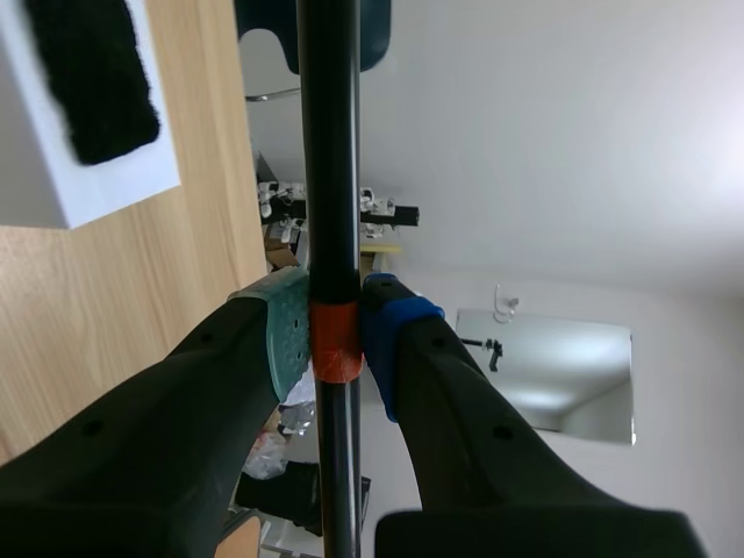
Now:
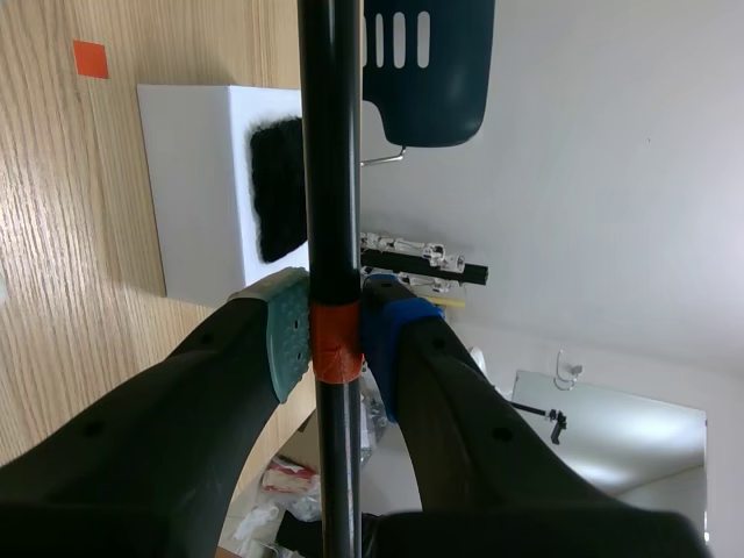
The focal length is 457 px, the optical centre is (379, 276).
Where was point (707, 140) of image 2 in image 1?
[617, 57]
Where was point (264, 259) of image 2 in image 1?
[81, 161]
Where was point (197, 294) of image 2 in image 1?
[5, 213]
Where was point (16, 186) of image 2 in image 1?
out of view
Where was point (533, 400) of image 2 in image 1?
[474, 336]
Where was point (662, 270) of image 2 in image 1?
[584, 196]
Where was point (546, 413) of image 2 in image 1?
[483, 343]
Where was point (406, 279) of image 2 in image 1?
hidden
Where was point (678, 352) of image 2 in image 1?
[604, 276]
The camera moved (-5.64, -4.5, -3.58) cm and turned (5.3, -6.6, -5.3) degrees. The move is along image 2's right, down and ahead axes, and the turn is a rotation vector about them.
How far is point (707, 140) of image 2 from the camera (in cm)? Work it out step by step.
Match in image 1: (617, 57)
Lens distortion: small
With the camera's turn undone = (617, 57) rotated by (-5.3, 6.6, 5.3) degrees = (696, 119)
Shift in y = 119 − 140 = -21 px
Pixels from centre = 119 − 276 = -157 px
Depth = (focal length × move down − pixels from centre × move ahead) / shift = (457 × (-4.5) − (-157) × (-3.58)) / (-21) = (-2056.5 − 562.06) / (-21) = -2618.56 / (-21) = 124.7 cm
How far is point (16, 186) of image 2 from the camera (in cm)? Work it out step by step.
Match in image 1: out of view, so can't triangulate
Estimated depth ≈ 24.3 cm
